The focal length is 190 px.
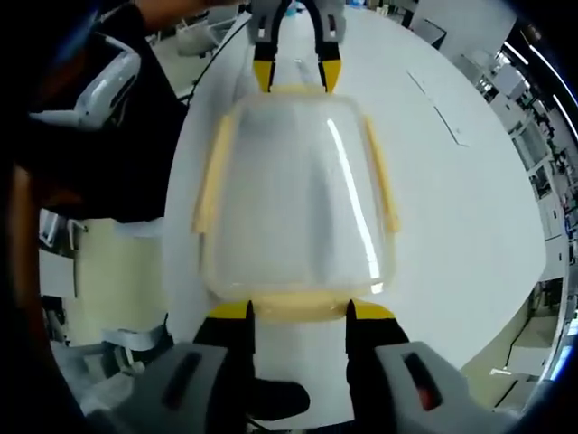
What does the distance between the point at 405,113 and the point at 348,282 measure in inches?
13.72

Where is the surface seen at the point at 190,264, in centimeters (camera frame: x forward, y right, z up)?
(21.3, -14.1, -5.7)

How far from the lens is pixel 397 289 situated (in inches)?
8.36

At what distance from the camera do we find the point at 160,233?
40.5 cm

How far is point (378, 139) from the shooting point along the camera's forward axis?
0.275m

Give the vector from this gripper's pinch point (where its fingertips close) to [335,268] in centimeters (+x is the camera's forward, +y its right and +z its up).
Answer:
(8.8, 3.1, -0.1)

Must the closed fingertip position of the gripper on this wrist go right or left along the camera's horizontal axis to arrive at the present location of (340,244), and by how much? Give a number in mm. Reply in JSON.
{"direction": "right", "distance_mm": 38}

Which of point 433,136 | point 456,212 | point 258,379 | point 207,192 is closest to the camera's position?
point 207,192

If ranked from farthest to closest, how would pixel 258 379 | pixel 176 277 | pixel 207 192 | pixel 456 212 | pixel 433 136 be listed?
pixel 433 136
pixel 456 212
pixel 176 277
pixel 258 379
pixel 207 192

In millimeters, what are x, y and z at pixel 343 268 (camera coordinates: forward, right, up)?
(216, 53, -57)

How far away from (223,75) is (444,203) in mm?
528

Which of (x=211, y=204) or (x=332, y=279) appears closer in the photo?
(x=211, y=204)

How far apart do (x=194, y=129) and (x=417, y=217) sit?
39.1 centimetres

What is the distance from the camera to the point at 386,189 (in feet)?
0.472

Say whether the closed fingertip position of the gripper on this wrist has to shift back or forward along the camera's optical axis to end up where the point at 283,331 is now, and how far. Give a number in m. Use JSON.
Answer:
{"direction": "forward", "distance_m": 0.069}

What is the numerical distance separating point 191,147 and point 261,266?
0.225m

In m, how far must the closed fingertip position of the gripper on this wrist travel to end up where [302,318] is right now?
0.018

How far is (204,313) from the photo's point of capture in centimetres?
19.7

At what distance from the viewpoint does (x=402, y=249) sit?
0.745 ft

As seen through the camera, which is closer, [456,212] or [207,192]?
[207,192]

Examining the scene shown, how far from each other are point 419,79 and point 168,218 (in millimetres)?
708

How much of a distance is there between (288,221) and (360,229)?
90 millimetres

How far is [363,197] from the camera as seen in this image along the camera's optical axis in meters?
0.240

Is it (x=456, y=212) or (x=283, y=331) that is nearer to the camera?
(x=283, y=331)

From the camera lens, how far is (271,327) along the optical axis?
0.197m

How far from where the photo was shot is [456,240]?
23.3cm

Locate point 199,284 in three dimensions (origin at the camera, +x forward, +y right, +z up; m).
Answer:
(0.206, -0.126, -0.081)
